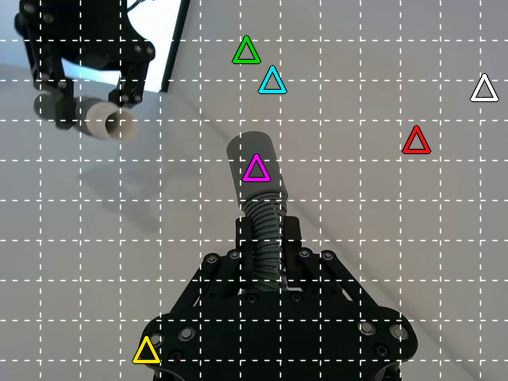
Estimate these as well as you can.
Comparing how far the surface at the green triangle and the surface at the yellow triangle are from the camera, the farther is the surface at the green triangle.
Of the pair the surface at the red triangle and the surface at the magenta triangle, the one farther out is the surface at the red triangle.
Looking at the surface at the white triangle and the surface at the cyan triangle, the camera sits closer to the surface at the white triangle.
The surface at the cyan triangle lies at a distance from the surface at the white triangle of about 37.2 centimetres.
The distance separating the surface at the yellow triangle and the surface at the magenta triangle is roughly 10.7 centimetres.
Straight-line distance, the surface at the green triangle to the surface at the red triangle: 43.7 centimetres.
